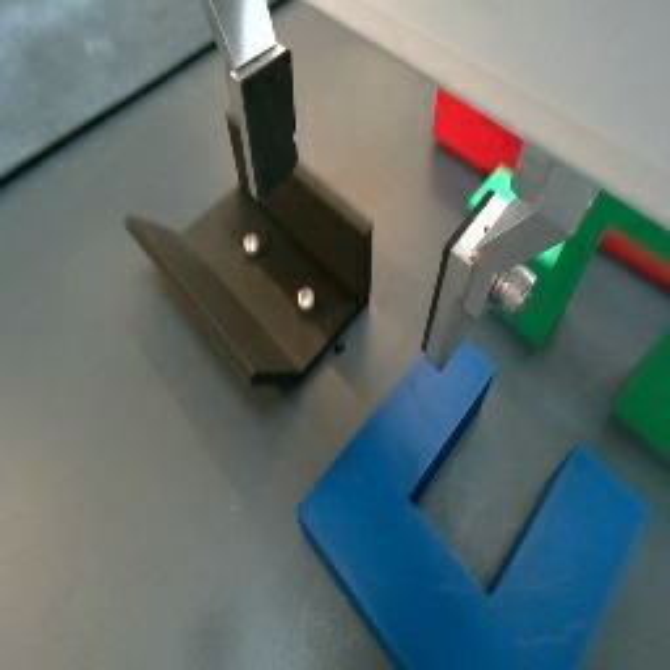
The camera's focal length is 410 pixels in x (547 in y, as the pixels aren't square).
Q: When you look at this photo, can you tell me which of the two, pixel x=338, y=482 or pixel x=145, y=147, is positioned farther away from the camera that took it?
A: Pixel x=145, y=147
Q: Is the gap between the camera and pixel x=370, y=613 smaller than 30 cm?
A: Yes
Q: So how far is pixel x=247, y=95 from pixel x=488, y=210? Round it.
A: 9 cm
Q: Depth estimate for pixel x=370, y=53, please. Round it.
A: 37 cm
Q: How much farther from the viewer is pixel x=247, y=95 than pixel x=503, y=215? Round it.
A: 5 cm
